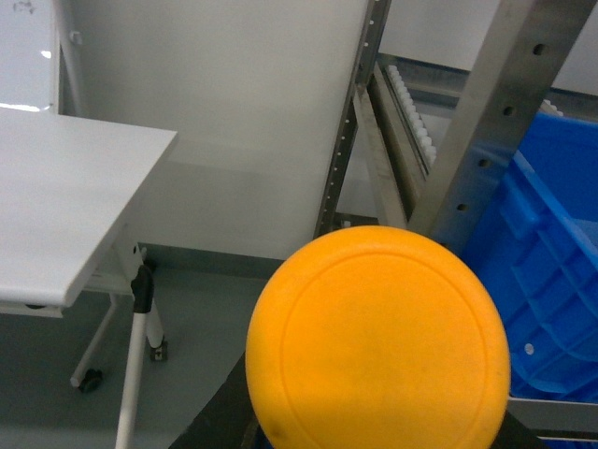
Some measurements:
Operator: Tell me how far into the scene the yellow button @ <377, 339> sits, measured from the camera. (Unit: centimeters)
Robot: 6.5 cm
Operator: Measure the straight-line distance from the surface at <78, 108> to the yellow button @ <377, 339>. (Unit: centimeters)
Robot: 97.7 cm
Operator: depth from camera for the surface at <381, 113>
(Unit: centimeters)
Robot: 82.2 cm
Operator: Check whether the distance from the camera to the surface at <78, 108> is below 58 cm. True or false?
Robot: False
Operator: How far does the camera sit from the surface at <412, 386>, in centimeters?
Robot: 6.4 cm
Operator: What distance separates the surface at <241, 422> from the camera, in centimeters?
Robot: 6.6 cm
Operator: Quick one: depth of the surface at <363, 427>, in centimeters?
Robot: 6.3 cm
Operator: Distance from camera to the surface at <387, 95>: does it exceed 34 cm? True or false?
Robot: True
